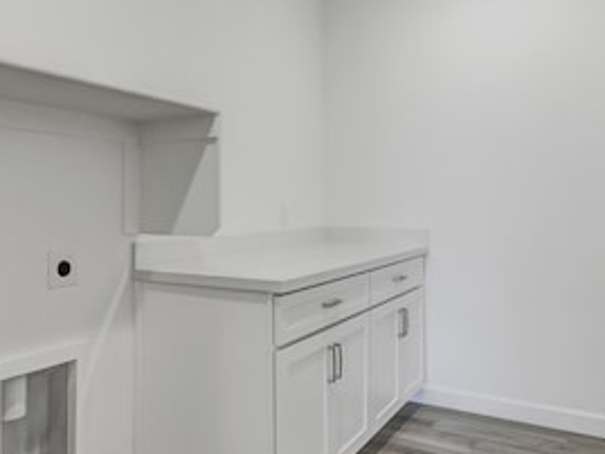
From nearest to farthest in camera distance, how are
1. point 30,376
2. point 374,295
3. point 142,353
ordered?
point 30,376 → point 142,353 → point 374,295

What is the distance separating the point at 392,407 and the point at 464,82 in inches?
64.3

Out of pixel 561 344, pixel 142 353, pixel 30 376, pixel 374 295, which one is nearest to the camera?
pixel 30 376

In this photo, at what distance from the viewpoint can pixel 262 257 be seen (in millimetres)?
2409

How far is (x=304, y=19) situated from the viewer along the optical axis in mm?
3144

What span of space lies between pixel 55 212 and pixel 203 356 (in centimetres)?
66

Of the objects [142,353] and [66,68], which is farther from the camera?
[142,353]

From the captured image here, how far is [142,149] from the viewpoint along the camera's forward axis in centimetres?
195

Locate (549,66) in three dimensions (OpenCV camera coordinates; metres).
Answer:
(1.13, -0.77, 2.90)

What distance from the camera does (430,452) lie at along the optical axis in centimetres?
262

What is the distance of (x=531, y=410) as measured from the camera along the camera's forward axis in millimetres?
2990

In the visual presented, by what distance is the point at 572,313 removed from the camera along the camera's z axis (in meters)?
2.91

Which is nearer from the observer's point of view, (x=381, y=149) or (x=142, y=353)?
(x=142, y=353)

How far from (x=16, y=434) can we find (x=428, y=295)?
2.15 metres

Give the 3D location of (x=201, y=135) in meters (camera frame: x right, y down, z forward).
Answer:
(-0.34, -0.30, 1.83)

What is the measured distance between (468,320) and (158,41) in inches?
81.4

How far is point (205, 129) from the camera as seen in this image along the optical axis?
1819 mm

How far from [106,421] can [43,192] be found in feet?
2.60

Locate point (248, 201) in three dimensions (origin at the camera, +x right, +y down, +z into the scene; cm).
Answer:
(-27, -12, 263)

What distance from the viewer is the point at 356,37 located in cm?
327

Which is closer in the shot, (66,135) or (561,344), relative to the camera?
(66,135)

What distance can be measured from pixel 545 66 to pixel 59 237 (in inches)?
93.7

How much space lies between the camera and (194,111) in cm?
173
